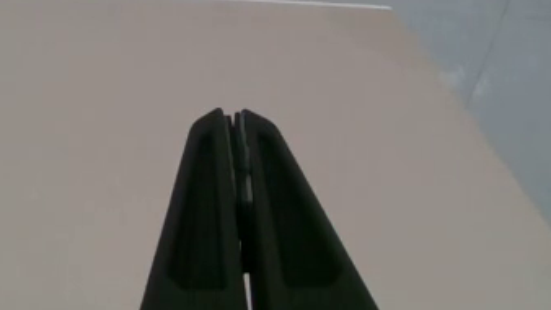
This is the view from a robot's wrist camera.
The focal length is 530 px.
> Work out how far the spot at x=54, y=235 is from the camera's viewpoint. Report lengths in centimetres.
34.0
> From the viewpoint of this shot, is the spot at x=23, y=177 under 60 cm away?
yes
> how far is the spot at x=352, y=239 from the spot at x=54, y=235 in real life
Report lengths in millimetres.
205
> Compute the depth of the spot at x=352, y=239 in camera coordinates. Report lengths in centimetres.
38.5
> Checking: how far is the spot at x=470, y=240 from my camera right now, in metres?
0.405
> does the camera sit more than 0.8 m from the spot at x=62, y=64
no
